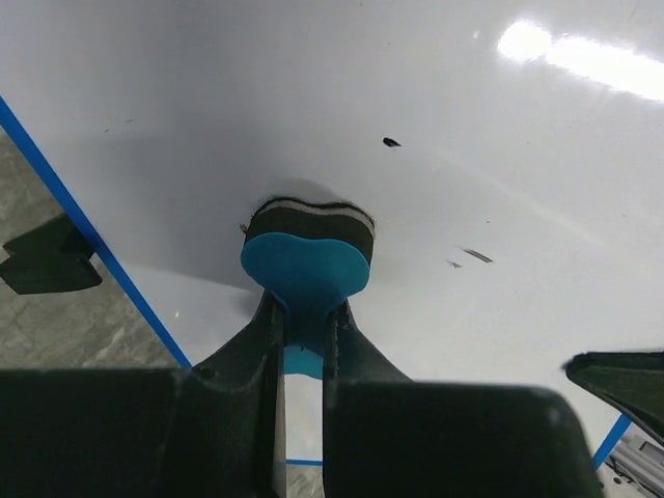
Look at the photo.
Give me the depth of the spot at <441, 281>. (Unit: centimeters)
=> 14.2 cm.
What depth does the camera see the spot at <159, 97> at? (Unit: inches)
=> 4.3 in.
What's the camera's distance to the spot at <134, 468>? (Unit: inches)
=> 1.2 in.
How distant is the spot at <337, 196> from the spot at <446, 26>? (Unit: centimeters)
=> 5.3 cm.
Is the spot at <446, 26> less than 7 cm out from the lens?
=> Nope.
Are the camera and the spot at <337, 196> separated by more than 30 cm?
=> Nope.
